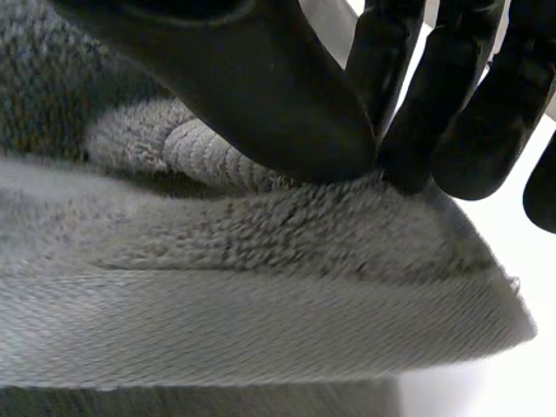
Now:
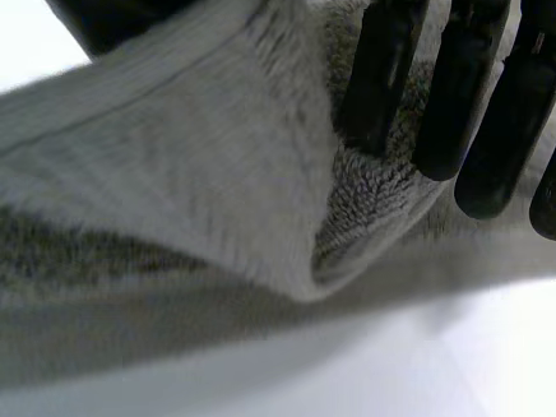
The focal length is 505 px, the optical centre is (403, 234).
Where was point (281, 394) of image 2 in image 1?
out of view
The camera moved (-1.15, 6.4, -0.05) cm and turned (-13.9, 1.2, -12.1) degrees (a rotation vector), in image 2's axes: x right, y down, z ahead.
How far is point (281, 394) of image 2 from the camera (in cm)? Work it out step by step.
Same point in image 1: out of view, so can't triangulate
Estimated depth ~ 12.6 cm
